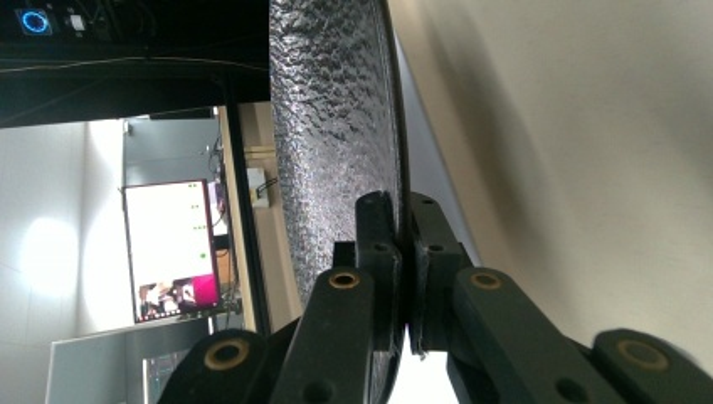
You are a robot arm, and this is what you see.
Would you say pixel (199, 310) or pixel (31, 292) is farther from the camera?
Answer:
pixel (31, 292)
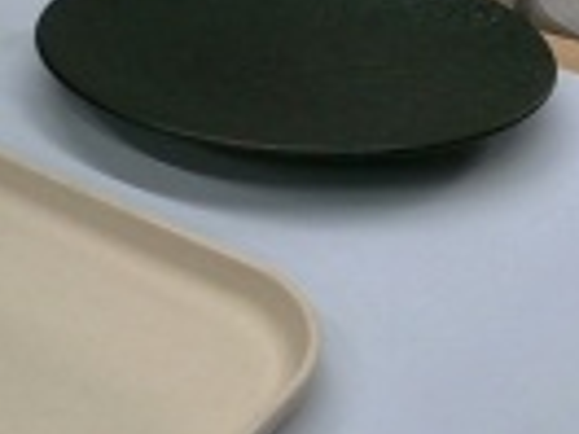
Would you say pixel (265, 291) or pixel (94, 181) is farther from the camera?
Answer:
pixel (94, 181)
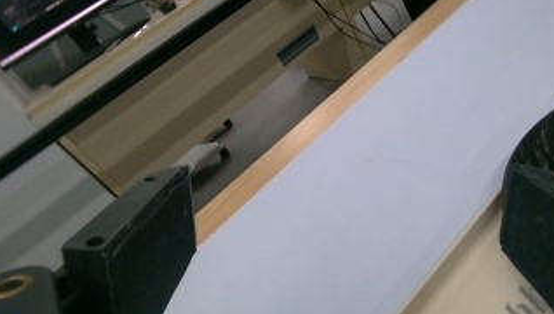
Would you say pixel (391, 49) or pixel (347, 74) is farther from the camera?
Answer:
pixel (347, 74)
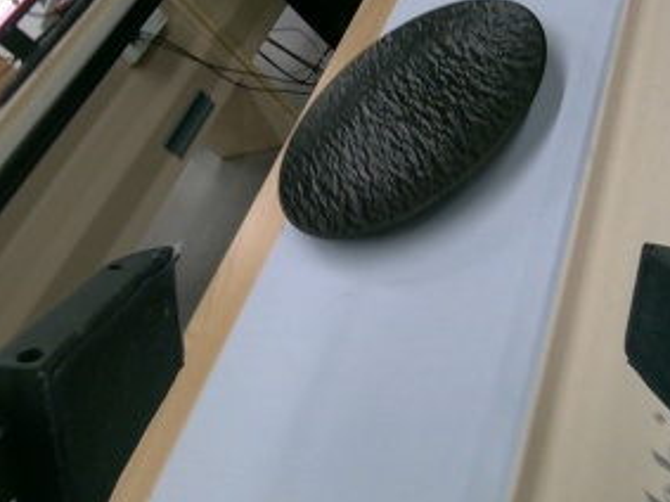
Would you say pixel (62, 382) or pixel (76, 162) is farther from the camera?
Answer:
pixel (76, 162)
